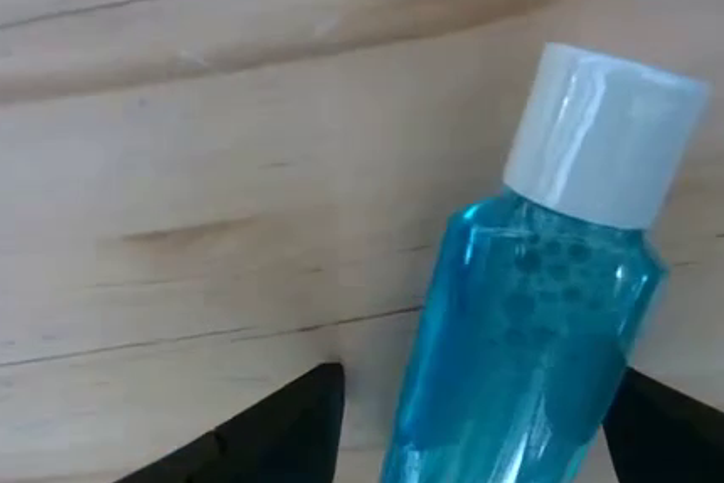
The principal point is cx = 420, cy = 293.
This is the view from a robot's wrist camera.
Write the position of the bottle relative to the camera as x, y, z, in m, using the axes x forward, y right, z down.

(0.078, 0.018, -0.003)

